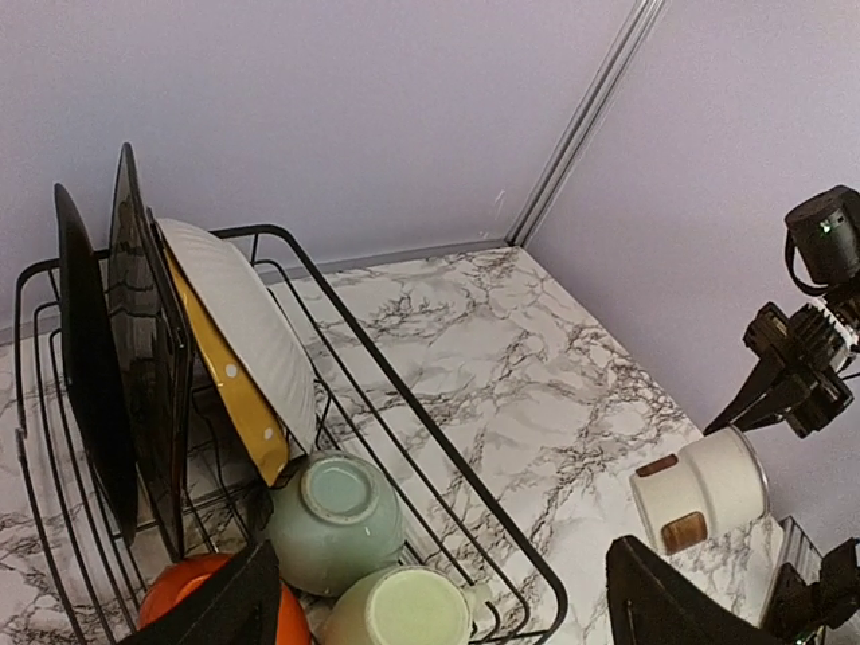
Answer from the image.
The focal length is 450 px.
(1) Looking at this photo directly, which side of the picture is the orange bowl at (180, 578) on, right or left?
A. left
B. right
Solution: A.
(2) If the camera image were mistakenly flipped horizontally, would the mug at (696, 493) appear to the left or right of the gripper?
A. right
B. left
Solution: B.
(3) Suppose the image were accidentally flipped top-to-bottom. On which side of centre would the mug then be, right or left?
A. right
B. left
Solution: A.
